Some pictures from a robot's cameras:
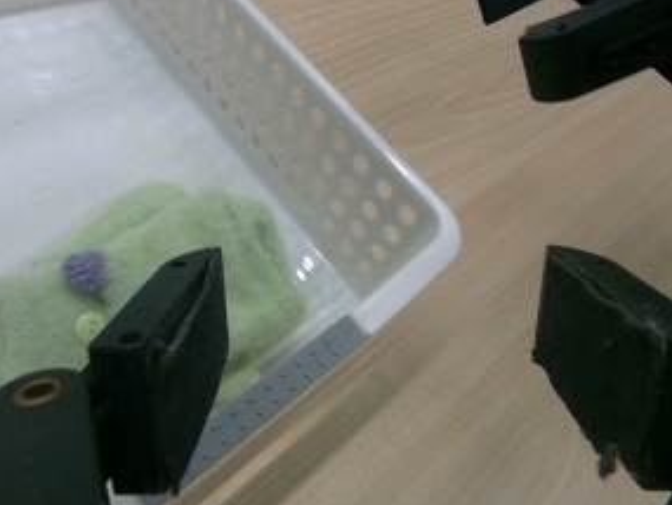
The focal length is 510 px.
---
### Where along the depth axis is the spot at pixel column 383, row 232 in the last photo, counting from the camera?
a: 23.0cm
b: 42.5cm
a

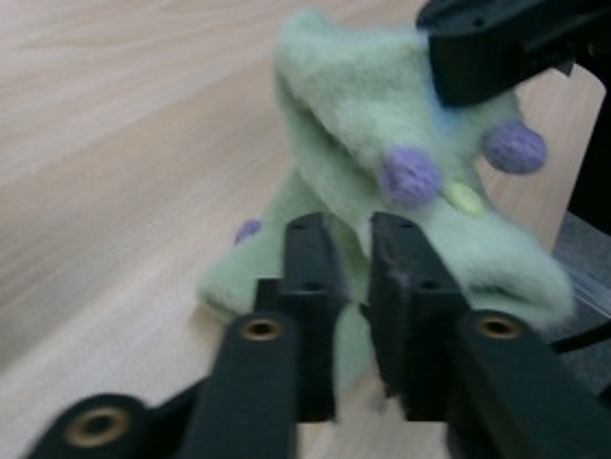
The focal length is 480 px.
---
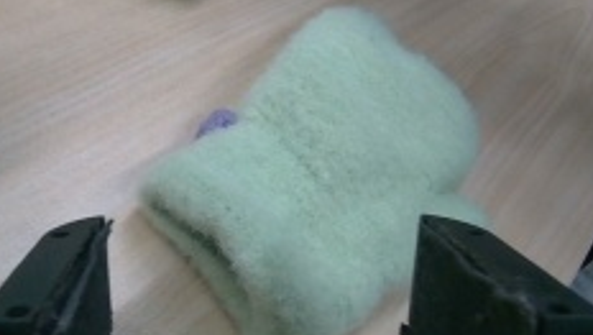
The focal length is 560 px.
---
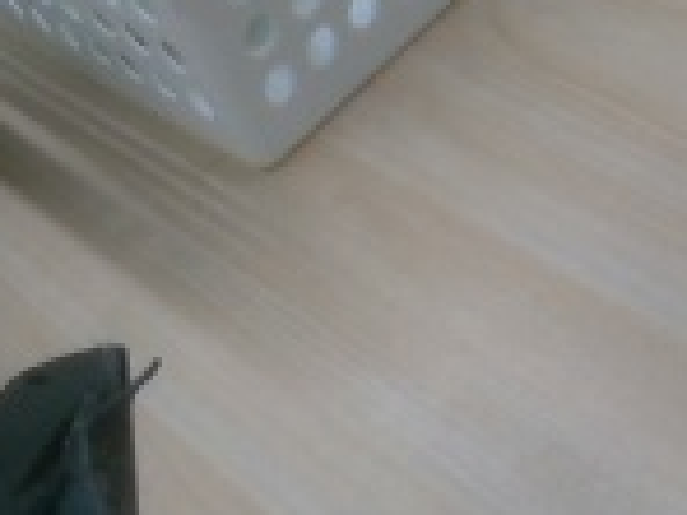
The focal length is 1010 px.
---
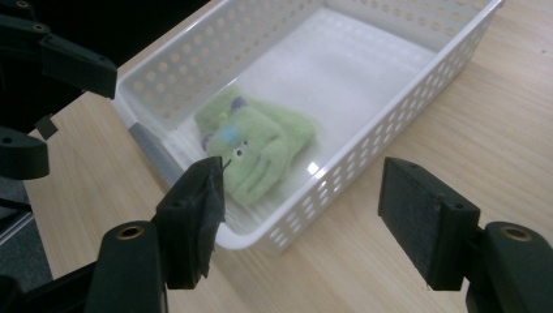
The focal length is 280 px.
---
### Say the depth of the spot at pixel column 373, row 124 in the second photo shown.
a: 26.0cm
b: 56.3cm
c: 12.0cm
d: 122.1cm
c

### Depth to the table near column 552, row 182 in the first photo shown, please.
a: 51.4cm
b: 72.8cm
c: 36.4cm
c

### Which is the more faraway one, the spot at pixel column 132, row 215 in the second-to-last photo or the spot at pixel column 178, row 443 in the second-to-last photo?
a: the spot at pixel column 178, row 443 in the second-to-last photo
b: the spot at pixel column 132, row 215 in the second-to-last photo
b

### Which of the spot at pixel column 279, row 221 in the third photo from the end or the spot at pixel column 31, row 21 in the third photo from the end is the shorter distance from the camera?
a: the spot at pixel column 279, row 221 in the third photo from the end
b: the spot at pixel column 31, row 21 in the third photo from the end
a

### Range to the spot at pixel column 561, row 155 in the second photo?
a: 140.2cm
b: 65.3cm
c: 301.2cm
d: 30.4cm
d

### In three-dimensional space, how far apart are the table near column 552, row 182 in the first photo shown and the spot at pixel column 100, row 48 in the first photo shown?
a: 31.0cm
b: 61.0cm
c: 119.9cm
a

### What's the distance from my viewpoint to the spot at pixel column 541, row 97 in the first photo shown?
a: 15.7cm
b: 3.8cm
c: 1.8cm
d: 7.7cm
a

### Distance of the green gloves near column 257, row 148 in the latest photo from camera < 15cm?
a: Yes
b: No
b

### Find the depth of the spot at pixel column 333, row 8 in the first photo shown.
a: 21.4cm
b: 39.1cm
b

